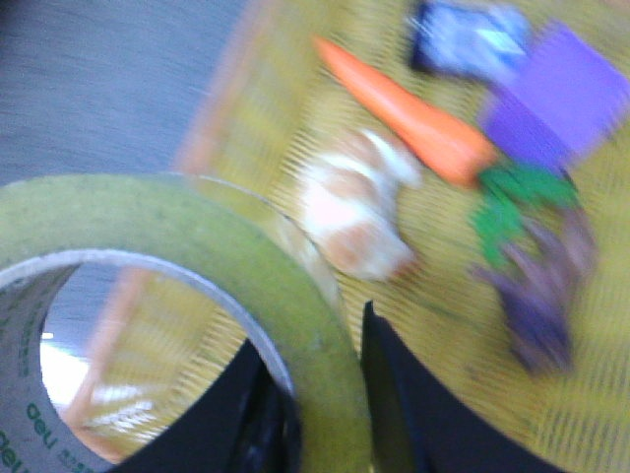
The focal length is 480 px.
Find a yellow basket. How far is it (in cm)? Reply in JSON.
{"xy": [279, 105], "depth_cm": 33.7}
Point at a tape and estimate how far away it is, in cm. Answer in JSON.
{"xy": [198, 231], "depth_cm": 9.6}
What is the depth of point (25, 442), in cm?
12.1
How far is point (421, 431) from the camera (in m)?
0.069
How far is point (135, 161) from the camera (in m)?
0.373
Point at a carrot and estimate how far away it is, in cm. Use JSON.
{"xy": [454, 148], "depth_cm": 33.8}
